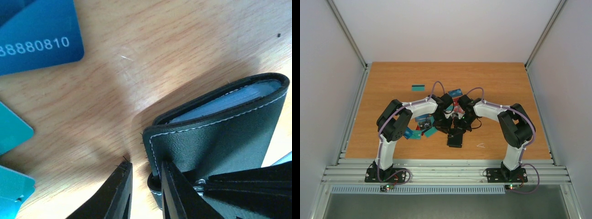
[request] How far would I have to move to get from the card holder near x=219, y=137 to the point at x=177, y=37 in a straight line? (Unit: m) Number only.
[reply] 0.052
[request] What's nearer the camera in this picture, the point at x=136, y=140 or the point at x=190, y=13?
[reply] point at x=190, y=13
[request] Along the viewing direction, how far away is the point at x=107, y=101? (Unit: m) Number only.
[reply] 0.069
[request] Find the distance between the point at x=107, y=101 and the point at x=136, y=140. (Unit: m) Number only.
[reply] 0.028
